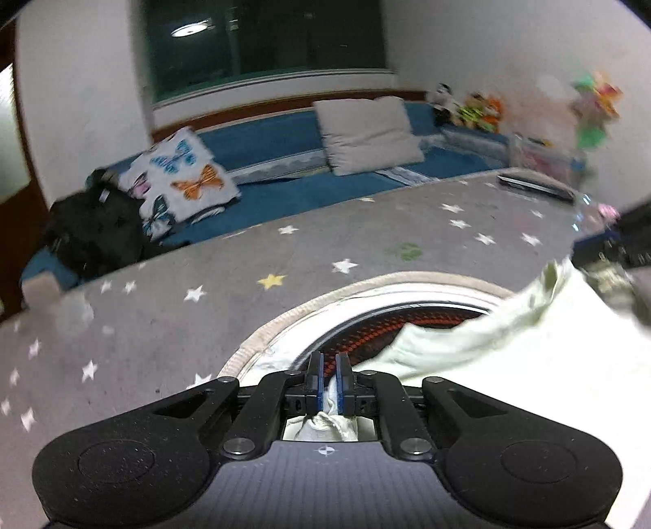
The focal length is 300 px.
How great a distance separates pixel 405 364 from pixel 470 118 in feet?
6.837

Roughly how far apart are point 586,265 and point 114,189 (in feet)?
5.227

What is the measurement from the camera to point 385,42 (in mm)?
2156

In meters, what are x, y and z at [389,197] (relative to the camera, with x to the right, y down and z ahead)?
(0.094, -0.135, 0.447)

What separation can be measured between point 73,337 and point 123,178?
1.286 meters

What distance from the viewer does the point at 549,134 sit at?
1.262 meters

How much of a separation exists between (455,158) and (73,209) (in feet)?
7.039

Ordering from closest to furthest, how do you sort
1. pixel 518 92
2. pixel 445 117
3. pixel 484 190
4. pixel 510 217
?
pixel 510 217, pixel 484 190, pixel 518 92, pixel 445 117

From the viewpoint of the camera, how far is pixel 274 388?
9.4cm

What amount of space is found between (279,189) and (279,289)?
1336 millimetres

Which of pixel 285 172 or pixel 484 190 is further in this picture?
pixel 285 172

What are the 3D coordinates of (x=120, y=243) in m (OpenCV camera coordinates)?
(-0.800, -0.158, 0.958)

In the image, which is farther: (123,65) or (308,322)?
(123,65)

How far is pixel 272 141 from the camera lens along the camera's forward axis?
1581mm

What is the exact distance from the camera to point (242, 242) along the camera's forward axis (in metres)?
0.372

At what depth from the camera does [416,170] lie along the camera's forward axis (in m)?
1.590

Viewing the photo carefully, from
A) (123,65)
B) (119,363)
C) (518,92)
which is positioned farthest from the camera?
(518,92)

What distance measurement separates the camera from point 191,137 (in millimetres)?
1291

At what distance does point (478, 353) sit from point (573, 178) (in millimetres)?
1582

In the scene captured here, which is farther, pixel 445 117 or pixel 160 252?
pixel 445 117

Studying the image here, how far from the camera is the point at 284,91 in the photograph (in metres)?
2.001

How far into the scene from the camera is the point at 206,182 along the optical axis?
50.55 inches

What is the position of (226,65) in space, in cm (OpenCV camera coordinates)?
(-80.6, -174.0, 183.9)
